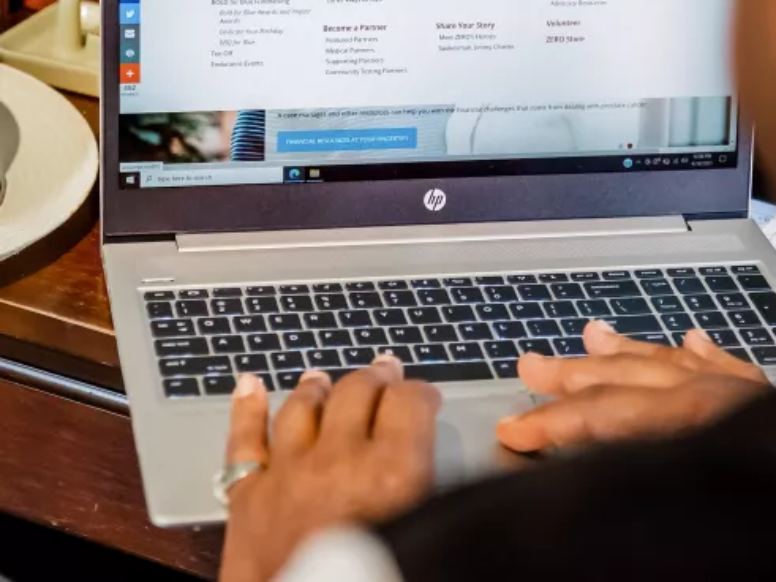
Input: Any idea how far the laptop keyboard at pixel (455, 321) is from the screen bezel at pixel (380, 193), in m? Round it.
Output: 0.1 m
